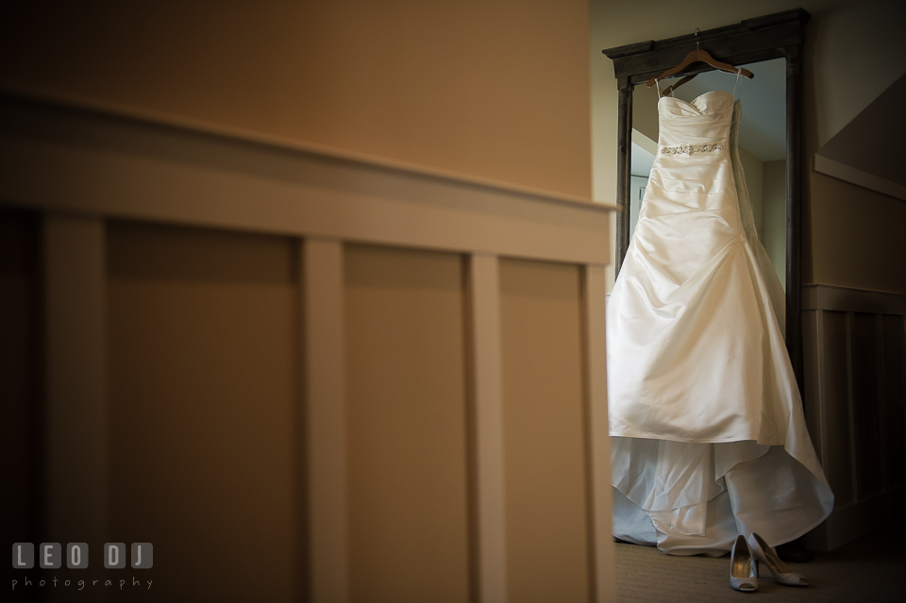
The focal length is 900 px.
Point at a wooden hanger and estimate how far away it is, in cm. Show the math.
Pixel: (699, 58)
Edges: (648, 80), (754, 74)
Size in the image = √((754 - 648)² + (80 - 74)²) = 106 px
Actual size ≈ 42.6 cm
Depth = focal length · actual size / size in the image = 900 · 42.6 / 106 = 361.7 cm
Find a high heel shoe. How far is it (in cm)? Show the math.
Pixel: (775, 562)
Edges: (748, 537), (807, 585)
Size in the image = √((807 - 748)² + (585 - 537)²) = 76 px
Actual size ≈ 25.4 cm
Depth = focal length · actual size / size in the image = 900 · 25.4 / 76 = 300.8 cm
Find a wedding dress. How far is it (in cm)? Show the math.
Pixel: (705, 359)
Edges: (686, 102), (716, 551)
Size in the image = √((716 - 686)² + (551 - 102)²) = 450 px
Actual size ≈ 166.8 cm
Depth = focal length · actual size / size in the image = 900 · 166.8 / 450 = 333.6 cm
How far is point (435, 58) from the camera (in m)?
1.78
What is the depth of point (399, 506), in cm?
170.2
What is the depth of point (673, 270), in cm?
341.2
